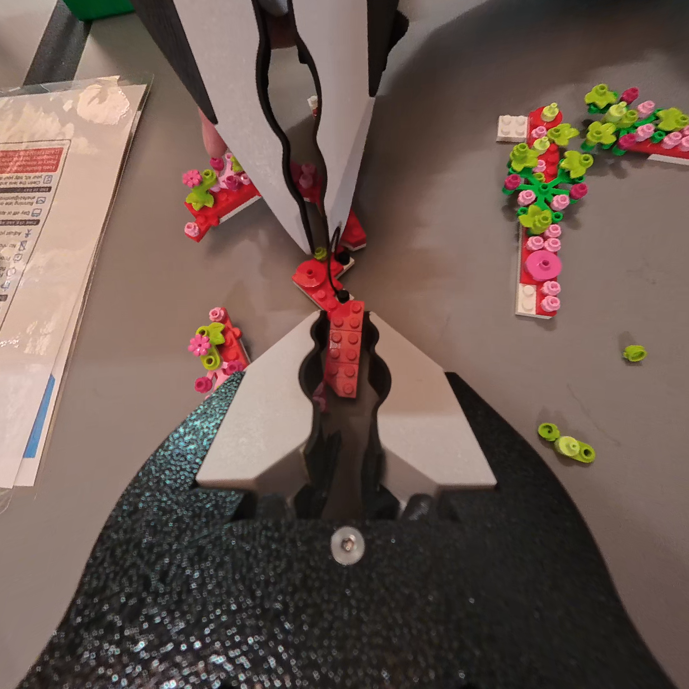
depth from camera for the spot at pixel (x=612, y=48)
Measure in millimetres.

187 millimetres

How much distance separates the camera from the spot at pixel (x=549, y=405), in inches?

5.3 inches

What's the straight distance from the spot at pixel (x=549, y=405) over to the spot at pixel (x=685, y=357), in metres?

0.066 metres

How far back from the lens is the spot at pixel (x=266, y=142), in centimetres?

11.6 centimetres

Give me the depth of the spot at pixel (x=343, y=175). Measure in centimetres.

12.4 centimetres

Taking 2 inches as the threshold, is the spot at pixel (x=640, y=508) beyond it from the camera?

yes

